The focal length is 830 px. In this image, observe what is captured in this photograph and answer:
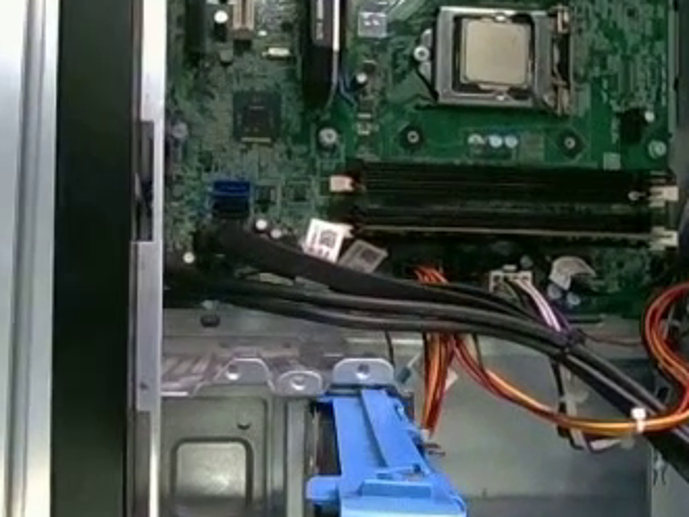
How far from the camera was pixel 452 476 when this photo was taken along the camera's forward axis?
39.0 centimetres

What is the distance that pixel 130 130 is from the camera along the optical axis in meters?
0.211

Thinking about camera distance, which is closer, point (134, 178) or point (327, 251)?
point (134, 178)

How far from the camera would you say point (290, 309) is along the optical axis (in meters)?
0.301

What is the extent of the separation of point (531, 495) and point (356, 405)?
0.230m

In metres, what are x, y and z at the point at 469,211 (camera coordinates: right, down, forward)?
(0.056, -0.021, 0.370)

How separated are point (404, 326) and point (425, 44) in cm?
14.5

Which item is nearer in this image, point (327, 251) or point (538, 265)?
point (327, 251)

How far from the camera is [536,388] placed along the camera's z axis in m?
0.399

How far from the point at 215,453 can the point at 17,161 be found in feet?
0.530

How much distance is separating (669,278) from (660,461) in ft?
0.274

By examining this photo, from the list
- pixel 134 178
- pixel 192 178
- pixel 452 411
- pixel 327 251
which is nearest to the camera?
pixel 134 178

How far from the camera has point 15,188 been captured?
0.374m

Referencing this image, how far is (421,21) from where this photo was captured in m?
0.382

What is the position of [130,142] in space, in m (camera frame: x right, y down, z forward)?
(-0.055, -0.029, 0.211)

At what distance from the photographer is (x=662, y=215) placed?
0.372 metres

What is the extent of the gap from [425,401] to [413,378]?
0.011 m

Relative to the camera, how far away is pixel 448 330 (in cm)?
31.0

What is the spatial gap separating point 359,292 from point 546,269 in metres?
0.108

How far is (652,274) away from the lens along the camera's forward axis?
39.0 cm

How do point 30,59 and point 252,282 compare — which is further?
point 30,59

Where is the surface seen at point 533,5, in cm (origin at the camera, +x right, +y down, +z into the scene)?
(8.8, -11.8, 38.8)

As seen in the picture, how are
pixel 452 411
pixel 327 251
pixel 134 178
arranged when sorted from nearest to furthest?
pixel 134 178
pixel 327 251
pixel 452 411
